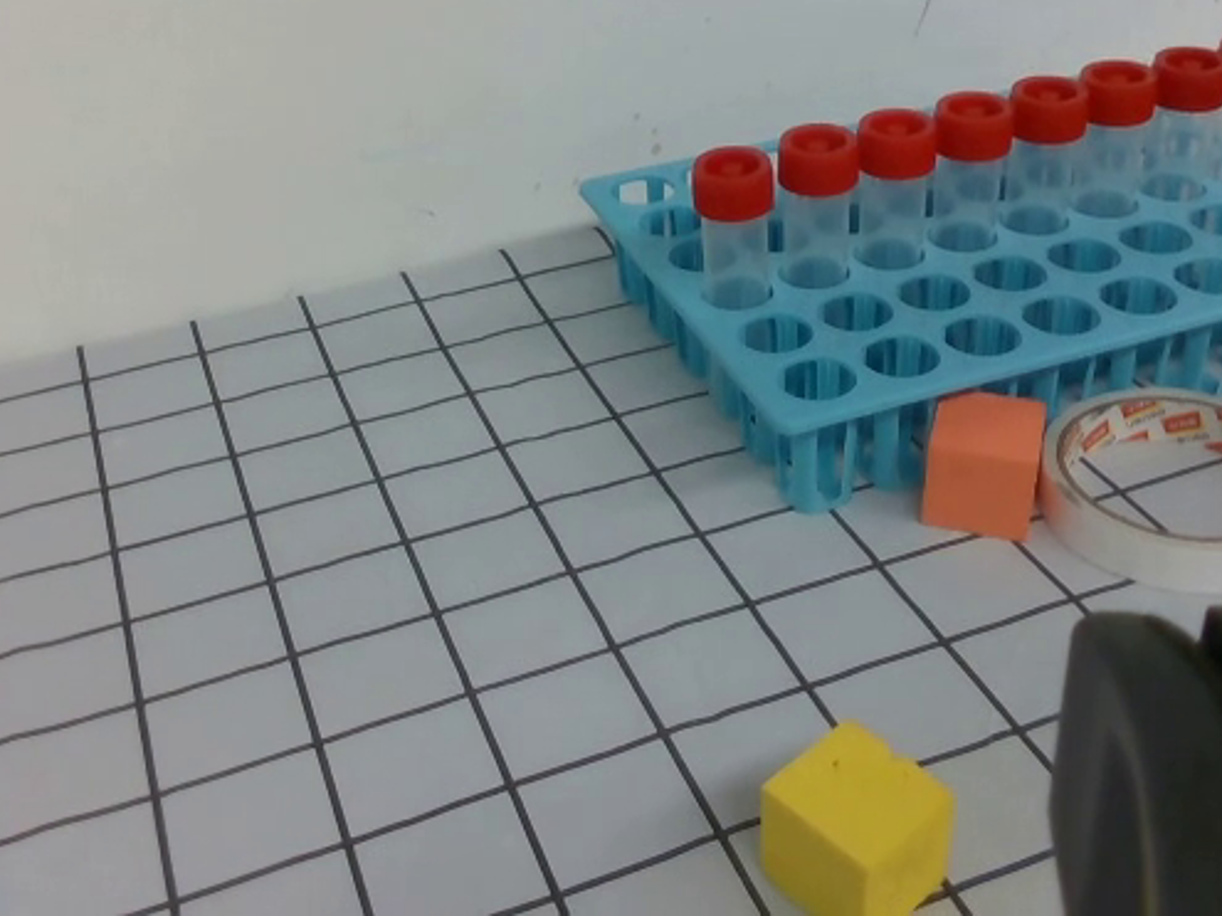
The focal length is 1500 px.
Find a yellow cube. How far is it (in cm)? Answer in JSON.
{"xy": [857, 818], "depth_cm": 36.3}
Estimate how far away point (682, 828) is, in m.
0.401
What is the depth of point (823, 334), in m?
0.519
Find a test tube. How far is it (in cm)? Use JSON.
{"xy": [731, 176], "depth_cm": 53.7}
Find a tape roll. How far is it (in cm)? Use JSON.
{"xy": [1163, 416], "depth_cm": 54.6}
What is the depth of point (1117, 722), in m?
0.098
